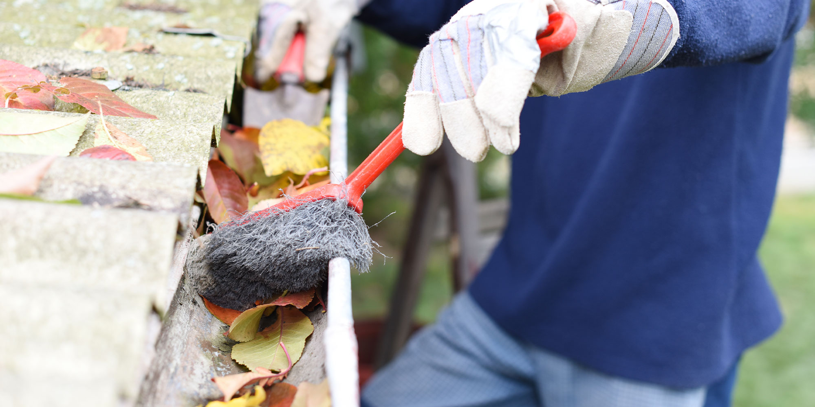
The brush with red handle at [311, 224], length end to end in inches? Tell me briefly. -> Around 11.6 inches, longest side.
distance camera the fallen leaf at [93, 97]
Use inches. Tell me briefly. -> 17.4 inches, roughly.
How far does the green leaf at [271, 339] sit from the brush with red handle at [311, 224] in inches? Tell me briefly. -> Estimated: 3.3 inches.
Camera-to-green leaf at [271, 339] range in inches? Tell me briefly. -> 16.5 inches, roughly.
